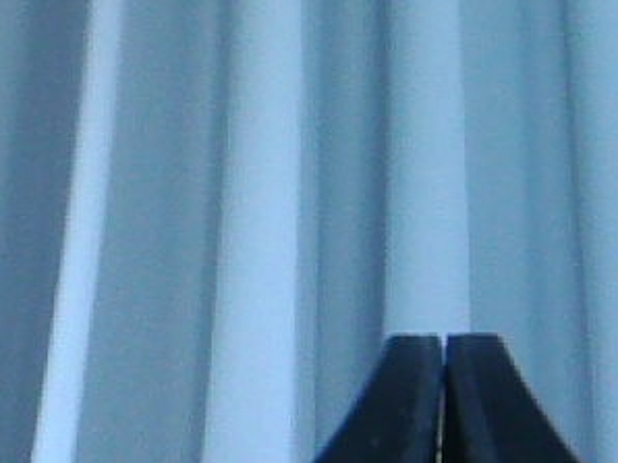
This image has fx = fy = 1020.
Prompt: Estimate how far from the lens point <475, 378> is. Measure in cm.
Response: about 9.9 cm

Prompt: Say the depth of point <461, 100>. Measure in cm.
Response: about 78.9 cm

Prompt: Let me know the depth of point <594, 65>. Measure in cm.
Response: about 77.7 cm

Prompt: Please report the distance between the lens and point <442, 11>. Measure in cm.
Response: about 79.5 cm

